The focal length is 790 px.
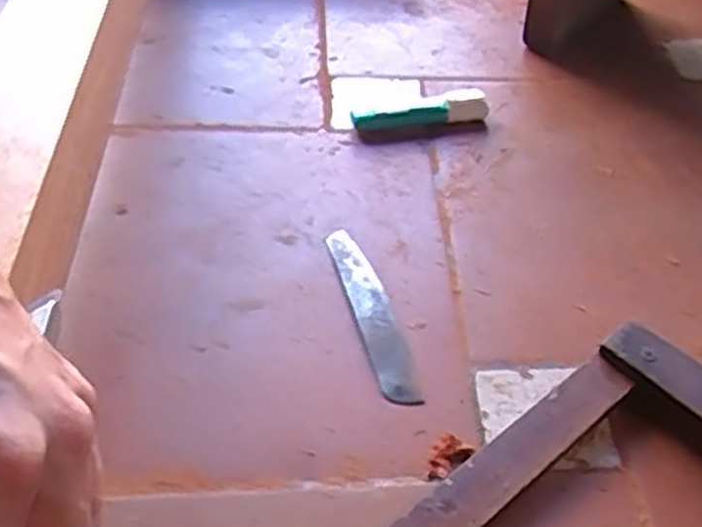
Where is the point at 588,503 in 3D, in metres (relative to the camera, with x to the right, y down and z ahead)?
(0.120, 0.121, 0.380)

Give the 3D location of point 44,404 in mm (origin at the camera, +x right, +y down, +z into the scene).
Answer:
(-88, 41, 237)

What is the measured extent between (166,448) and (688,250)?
1.164 feet

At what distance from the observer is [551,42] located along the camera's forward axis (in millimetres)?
686

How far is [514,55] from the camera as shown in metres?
0.68

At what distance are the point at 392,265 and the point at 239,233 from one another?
10.0 centimetres

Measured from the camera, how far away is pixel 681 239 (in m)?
0.52

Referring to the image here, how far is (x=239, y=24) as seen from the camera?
0.70 meters

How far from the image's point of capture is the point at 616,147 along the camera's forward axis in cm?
58.8

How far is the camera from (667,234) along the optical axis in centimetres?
52.8

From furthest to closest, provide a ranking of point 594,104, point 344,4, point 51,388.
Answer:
point 344,4, point 594,104, point 51,388

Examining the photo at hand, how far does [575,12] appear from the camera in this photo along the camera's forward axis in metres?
0.66

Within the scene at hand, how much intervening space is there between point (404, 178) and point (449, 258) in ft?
0.27

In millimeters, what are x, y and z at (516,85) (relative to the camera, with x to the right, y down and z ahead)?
(136, -143, 647)

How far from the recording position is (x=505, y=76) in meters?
0.66

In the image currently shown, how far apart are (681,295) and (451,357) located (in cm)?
15.9

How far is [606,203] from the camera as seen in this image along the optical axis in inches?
21.51

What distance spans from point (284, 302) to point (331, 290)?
0.095ft

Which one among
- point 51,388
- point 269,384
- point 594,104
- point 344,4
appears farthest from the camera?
point 344,4

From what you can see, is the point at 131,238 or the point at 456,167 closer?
the point at 131,238

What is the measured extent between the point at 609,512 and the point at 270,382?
0.19 meters

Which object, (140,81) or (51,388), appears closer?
(51,388)

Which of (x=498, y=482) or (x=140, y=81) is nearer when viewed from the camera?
(x=498, y=482)
